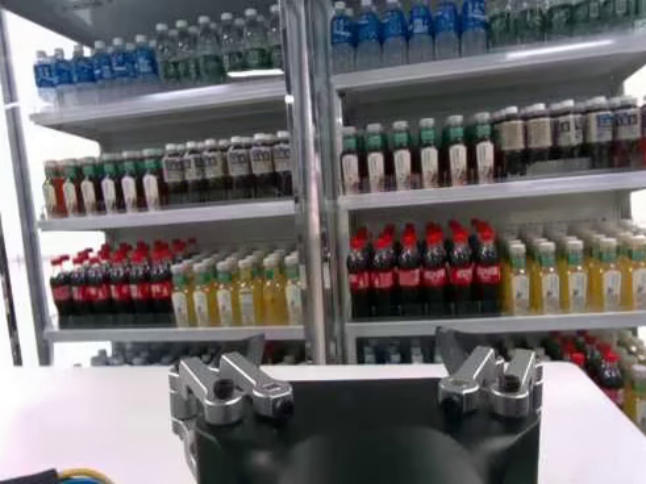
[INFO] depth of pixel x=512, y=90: 1.362 m
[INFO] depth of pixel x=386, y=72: 1.166 m
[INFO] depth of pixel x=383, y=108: 1.443 m
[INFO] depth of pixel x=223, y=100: 1.302 m
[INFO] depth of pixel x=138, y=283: 1.370 m
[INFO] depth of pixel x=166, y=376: 0.783 m
